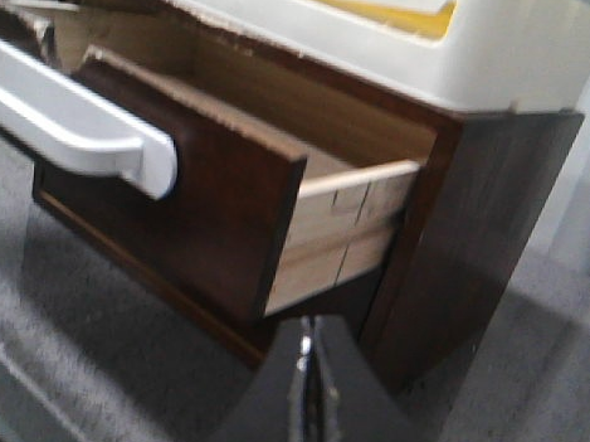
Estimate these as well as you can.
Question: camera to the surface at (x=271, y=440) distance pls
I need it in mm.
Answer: approx. 76 millimetres

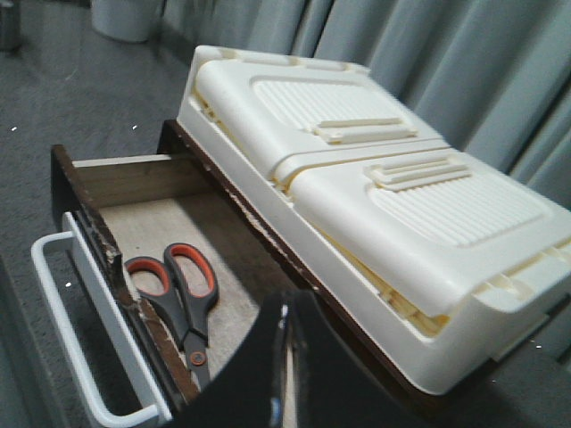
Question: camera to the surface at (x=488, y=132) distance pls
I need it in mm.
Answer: approx. 704 millimetres

